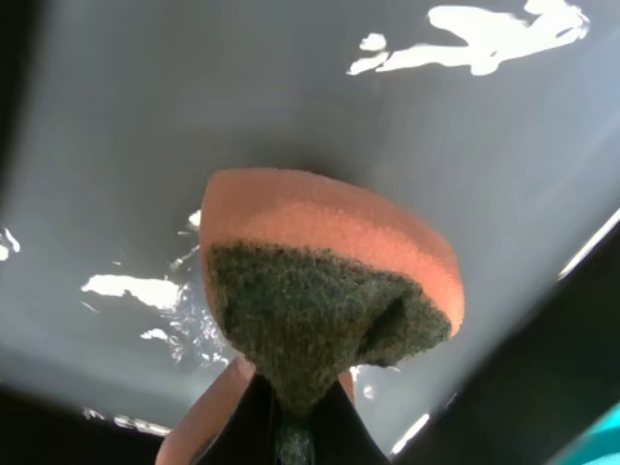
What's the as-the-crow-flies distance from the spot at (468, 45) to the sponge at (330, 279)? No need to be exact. ~3 in
